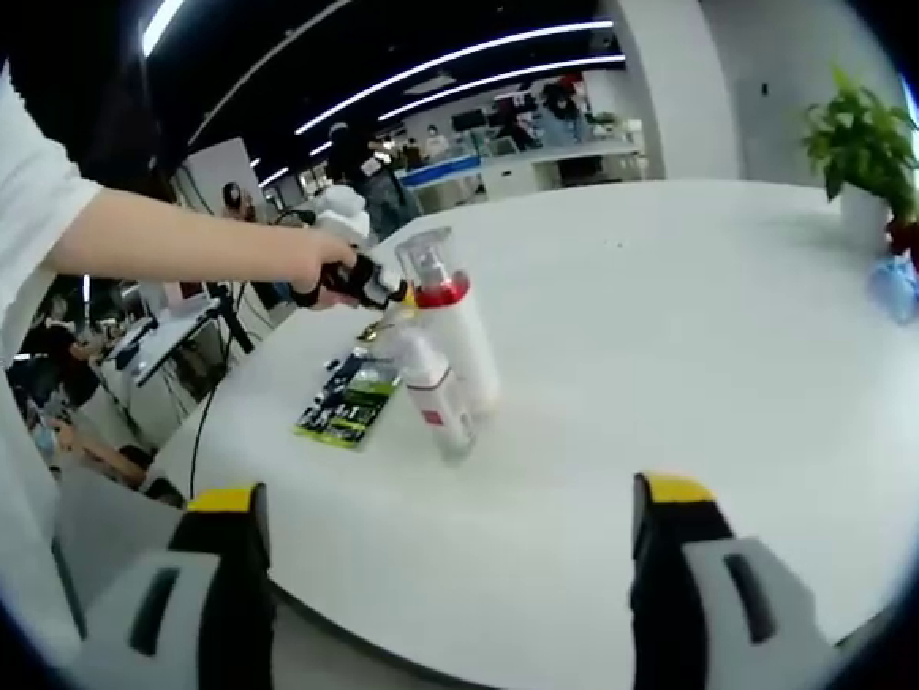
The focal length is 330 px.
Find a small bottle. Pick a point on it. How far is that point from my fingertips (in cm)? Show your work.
Where the fingertips would meet: pixel (476, 469), depth ≈ 12.8 cm
Small bottle: pixel (429, 377), depth ≈ 22.1 cm
Forward = object depth − fingertip depth = 22.1 − 12.8 = 9.3 cm
Right of the fingertips ≈ -2.5 cm
Down from the fingertips ≈ -2.7 cm
Total distance = √(forward² + right² + down²) = √(9.3² + (-2.5)² + (-2.7)²) = 10.0 cm
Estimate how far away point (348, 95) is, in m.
3.860
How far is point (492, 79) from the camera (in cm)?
417.7
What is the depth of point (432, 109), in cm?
456.6
